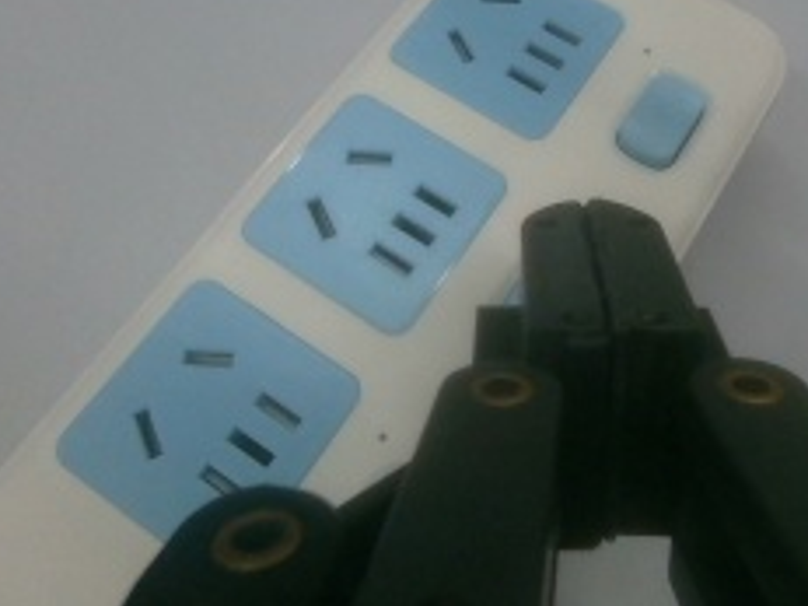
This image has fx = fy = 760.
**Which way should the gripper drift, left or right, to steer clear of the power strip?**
left

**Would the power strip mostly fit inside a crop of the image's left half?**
no

